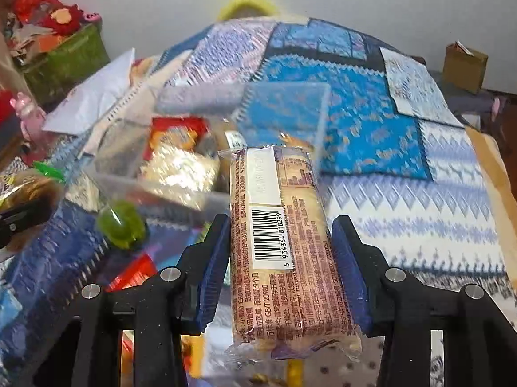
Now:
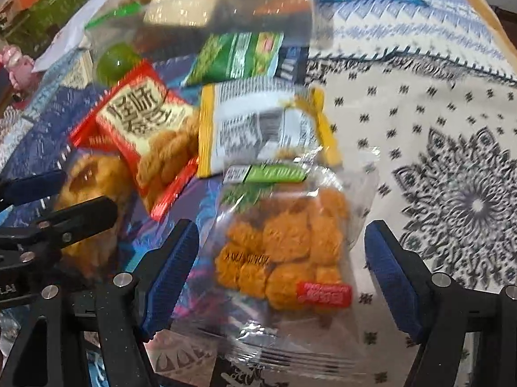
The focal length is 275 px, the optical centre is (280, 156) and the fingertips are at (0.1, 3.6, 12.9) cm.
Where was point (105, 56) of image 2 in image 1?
[108, 212]
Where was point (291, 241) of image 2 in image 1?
out of view
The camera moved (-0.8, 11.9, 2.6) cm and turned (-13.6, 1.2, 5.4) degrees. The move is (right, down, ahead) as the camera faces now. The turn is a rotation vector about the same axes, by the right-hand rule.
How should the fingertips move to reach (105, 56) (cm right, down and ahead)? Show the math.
Same point in image 1: (108, 212)
Lens distortion: too large to triangulate
Depth ≈ 21.9 cm
Right of the camera ≈ -17.2 cm
Down from the camera ≈ -9.9 cm
From the fingertips = (right, down, depth) - fingertips = (-17.2, -9.9, 21.9) - (0.1, 3.6, 12.9) = (-17.3, -13.5, 9.0) cm
Between the fingers? no
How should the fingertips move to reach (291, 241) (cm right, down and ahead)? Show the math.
Same point in image 1: out of view, so can't triangulate
Depth ≈ 10.7 cm
Right of the camera = (x - centre x) · depth / focal length = (291 - 280) · 10.7 / 275 = 0.4 cm
Down from the camera = (y - centre y) · depth / focal length = (241 - 156) · 10.7 / 275 = 3.3 cm
From the fingertips = (right, down, depth) - fingertips = (0.4, 3.3, 10.7) - (0.1, 3.6, 12.9) = (0.3, -0.3, -2.2) cm
Between the fingers? yes
